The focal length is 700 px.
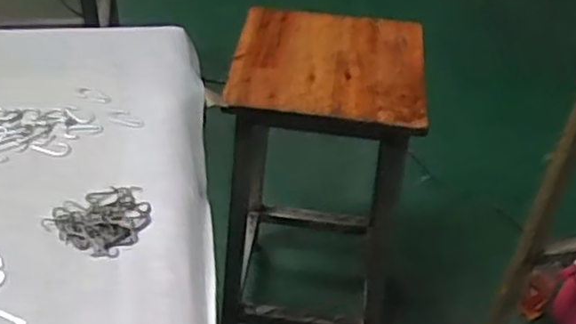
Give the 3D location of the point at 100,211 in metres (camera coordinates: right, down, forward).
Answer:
(-0.164, 0.043, 0.618)

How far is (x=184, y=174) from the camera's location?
673mm

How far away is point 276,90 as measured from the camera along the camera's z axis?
105.6 cm

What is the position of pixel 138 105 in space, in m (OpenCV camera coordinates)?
(-0.153, -0.058, 0.725)

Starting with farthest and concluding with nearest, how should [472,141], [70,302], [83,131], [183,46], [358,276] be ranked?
[472,141] > [358,276] > [183,46] > [83,131] > [70,302]

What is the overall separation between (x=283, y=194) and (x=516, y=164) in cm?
65.8

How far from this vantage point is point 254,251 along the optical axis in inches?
60.12

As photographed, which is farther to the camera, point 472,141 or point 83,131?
point 472,141

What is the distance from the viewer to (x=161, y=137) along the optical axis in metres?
0.695

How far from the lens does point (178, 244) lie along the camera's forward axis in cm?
60.2

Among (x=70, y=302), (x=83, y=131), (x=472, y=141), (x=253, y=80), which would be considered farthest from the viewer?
(x=472, y=141)

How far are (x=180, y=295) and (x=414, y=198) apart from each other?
1210mm

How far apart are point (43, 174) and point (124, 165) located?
74 mm

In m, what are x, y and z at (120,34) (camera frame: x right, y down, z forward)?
(-0.194, -0.148, 0.826)

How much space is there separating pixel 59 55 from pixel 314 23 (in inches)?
20.58

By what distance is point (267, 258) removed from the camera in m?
1.544

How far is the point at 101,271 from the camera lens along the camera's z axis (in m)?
0.575

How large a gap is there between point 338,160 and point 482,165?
40.6cm

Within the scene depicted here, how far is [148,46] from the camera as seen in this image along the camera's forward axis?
0.795 m

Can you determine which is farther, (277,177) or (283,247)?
(277,177)

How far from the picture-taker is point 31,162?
0.669m

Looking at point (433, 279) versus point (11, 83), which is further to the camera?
point (433, 279)

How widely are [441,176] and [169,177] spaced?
1.280m
